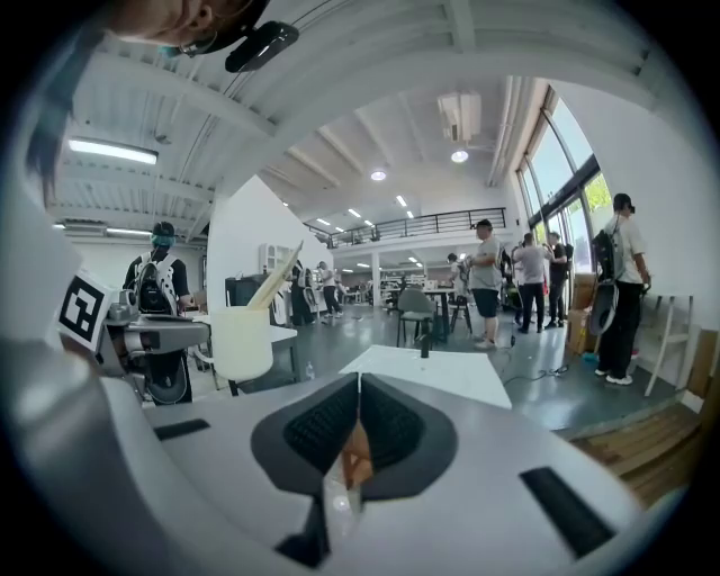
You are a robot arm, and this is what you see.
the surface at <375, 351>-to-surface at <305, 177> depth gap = 5.94 m
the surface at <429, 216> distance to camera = 6.33 m
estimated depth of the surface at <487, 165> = 4.93 m
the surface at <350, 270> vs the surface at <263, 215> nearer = the surface at <263, 215>
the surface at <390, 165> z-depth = 6.38 m
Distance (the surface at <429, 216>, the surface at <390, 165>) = 2.82 m
